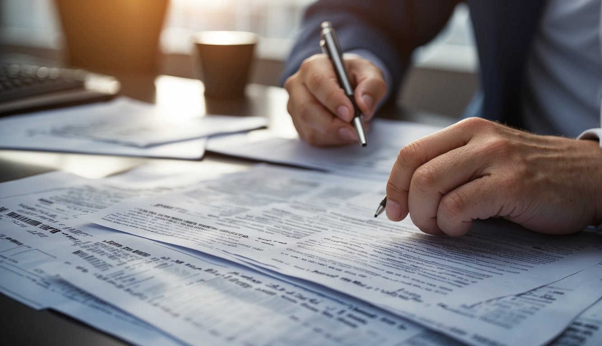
The maximum extent of the pen near (341, 75) is roughly 126 mm.
The maximum extent of the cup rim is roughly 88 mm.
Of the two, the pen near (341, 75) and the cup rim, the one nearest the camera is the pen.
The pen near (341, 75) is roughly 10 mm across.
